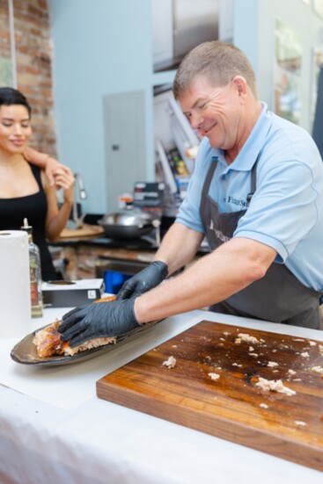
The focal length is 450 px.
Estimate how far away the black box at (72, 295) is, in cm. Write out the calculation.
Edge pixels: (42, 296), (103, 291)
Actual size ~ 21.9 cm
Size in pixels = sqrt((103 - 42)**2 + (296 - 291)**2) = 61 px
Distance = focal length * actual size / size in pixels = 450 * 21.9 / 61 = 161.6 cm
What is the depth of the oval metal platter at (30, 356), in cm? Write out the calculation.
Edge pixels: (10, 356), (159, 321)
Actual size ~ 38.4 cm
Size in pixels = sqrt((159 - 10)**2 + (356 - 321)**2) = 153 px
Distance = focal length * actual size / size in pixels = 450 * 38.4 / 153 = 112.9 cm
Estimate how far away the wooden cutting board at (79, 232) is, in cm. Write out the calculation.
Edge pixels: (59, 235), (102, 227)
Actual size ~ 32.7 cm
Size in pixels = sqrt((102 - 59)**2 + (235 - 227)**2) = 44 px
Distance = focal length * actual size / size in pixels = 450 * 32.7 / 44 = 334.4 cm
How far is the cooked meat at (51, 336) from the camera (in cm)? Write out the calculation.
Edge pixels: (37, 356), (115, 296)
Actual size ~ 25.2 cm
Size in pixels = sqrt((115 - 37)**2 + (356 - 296)**2) = 98 px
Distance = focal length * actual size / size in pixels = 450 * 25.2 / 98 = 115.7 cm
